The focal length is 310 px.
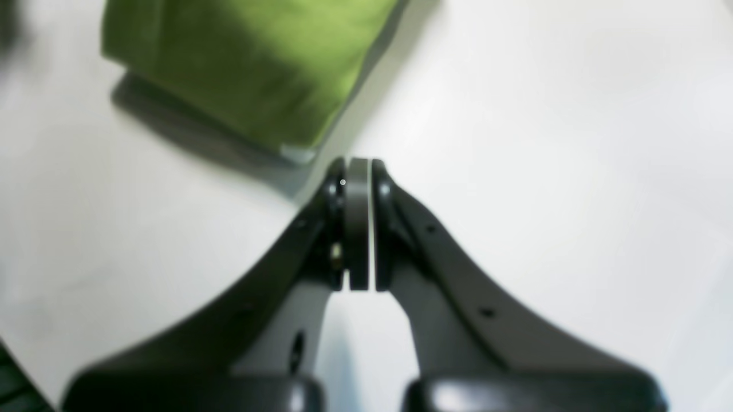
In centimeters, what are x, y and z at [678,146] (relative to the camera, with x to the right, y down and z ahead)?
(24.2, -4.6, 24.0)

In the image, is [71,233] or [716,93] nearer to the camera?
[71,233]

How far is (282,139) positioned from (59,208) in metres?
0.116

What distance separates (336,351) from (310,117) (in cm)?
12.3

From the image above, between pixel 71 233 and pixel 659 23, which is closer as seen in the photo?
pixel 71 233

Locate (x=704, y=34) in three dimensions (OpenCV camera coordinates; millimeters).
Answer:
(289, -148, 262)

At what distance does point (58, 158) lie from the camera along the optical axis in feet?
0.520

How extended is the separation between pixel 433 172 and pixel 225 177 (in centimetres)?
12.0

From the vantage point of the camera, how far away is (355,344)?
0.171 meters

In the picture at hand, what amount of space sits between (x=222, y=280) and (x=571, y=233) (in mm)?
217

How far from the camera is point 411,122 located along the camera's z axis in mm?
193

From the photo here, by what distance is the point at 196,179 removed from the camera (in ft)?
0.553

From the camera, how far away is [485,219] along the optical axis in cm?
19.5

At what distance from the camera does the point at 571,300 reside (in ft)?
0.659

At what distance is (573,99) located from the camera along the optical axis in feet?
0.726

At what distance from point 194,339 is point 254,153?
0.462 feet

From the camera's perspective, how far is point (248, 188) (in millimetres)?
174

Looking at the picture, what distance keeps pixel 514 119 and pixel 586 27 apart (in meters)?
0.103

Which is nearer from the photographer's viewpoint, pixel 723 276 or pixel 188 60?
pixel 188 60

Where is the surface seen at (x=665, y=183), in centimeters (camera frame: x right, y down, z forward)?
(22.3, -1.7, 23.2)

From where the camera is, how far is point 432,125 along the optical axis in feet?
0.642
